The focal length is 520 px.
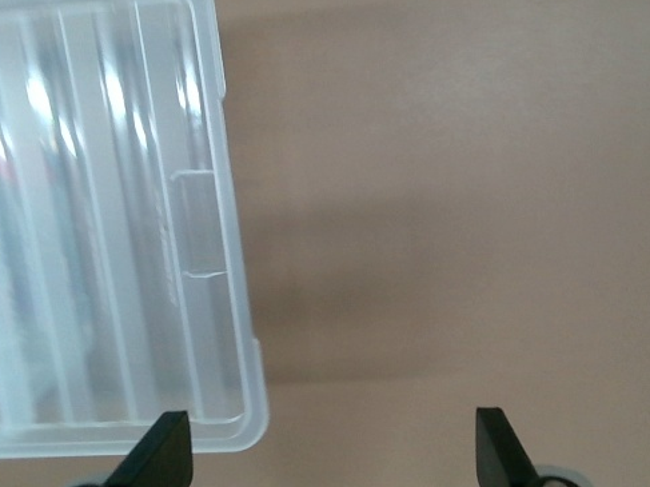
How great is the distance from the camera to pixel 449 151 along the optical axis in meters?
0.546

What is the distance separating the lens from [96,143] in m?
0.479

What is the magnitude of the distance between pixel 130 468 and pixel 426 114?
0.485m

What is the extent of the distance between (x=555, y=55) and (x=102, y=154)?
1.487 ft

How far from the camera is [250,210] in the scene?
0.597 m

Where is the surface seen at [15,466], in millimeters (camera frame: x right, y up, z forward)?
(-406, -294, 718)

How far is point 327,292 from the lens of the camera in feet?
1.977

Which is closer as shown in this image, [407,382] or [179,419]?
[179,419]

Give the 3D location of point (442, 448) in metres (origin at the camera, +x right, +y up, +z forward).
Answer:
(0.143, -0.249, 0.620)

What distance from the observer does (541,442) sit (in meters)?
0.598

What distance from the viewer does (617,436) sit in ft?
1.908

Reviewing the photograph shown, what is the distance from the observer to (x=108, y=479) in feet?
0.394

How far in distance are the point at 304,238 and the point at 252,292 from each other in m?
0.092

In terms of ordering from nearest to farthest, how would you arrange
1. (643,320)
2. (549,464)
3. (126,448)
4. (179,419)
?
(179,419) → (126,448) → (643,320) → (549,464)

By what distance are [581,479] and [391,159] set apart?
445mm

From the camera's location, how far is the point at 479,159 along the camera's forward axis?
54.3 cm

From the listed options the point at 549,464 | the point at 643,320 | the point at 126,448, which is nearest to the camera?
the point at 126,448

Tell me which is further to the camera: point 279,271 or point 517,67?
point 279,271

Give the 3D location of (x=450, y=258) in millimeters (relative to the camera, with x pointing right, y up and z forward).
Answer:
(141, -16, 570)

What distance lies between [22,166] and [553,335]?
57.1 centimetres

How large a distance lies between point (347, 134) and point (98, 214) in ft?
0.855

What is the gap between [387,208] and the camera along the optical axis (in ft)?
1.871

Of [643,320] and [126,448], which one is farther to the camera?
[643,320]
